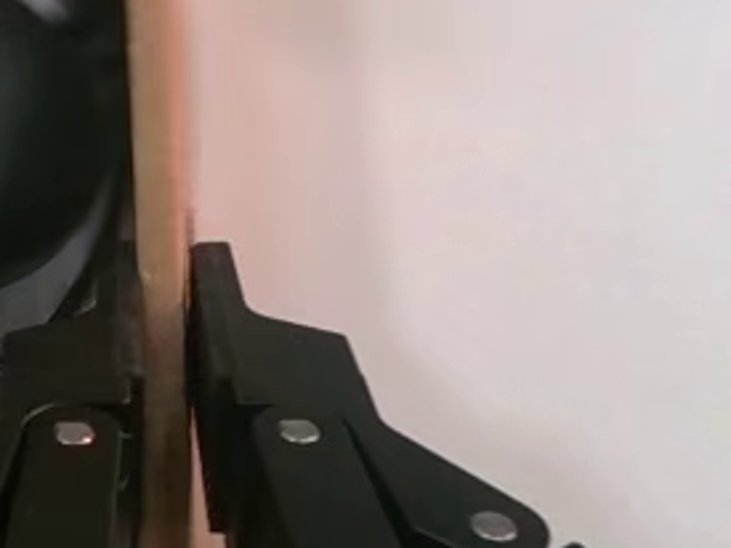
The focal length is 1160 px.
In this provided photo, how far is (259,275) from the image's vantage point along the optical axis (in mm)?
202

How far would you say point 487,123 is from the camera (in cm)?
21.2

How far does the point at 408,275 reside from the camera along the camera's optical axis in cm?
20.3

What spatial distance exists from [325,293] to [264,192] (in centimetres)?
2.1

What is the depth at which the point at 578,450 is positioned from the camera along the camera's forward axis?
0.195m

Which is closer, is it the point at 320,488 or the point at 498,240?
the point at 320,488

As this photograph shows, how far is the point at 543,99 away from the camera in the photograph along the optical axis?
0.700 ft

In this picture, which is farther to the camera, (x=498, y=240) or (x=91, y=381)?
(x=498, y=240)

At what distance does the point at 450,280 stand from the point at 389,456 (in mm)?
92

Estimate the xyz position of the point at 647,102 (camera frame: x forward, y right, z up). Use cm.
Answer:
(21.3, 4.6, 2.9)

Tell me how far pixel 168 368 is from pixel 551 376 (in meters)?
0.077

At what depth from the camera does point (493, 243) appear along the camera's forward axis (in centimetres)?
20.5

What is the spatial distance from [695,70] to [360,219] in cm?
6.3

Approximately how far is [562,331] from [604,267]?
0.043 feet

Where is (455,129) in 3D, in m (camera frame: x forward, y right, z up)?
(0.211, 0.015, 0.025)

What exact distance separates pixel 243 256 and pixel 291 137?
2.4 cm

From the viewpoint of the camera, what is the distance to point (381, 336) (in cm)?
19.9

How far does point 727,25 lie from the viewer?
21.8 centimetres

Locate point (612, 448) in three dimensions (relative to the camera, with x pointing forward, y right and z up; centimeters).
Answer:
(19.5, 3.7, -2.7)

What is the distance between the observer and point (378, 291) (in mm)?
202
